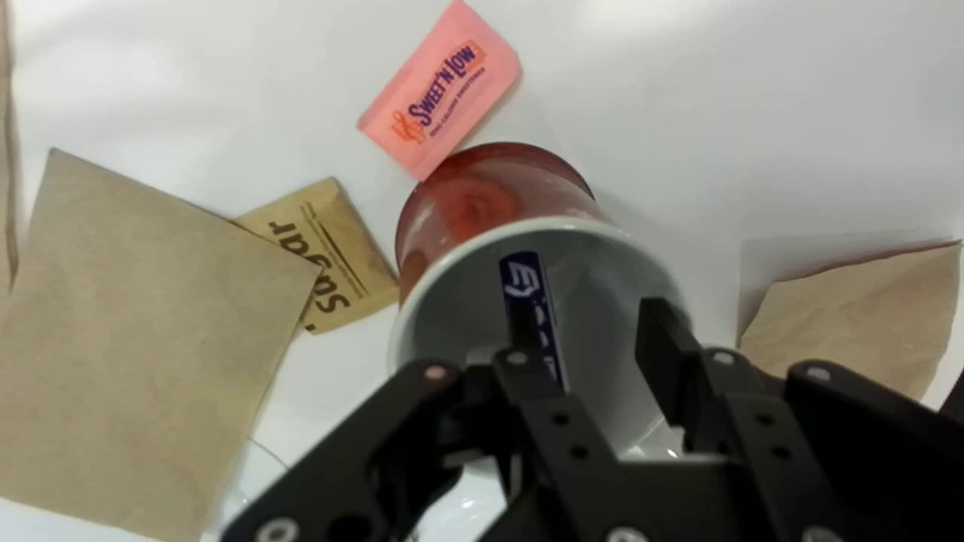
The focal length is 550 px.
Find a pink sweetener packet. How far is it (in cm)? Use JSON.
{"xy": [444, 90], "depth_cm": 20.5}
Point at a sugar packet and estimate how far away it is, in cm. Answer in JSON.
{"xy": [324, 257], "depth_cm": 23.3}
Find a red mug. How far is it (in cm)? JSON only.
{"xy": [527, 184], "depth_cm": 18.1}
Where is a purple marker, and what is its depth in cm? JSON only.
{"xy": [524, 274], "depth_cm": 19.3}
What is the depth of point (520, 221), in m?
0.149
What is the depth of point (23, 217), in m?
0.214
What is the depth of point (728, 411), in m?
0.098
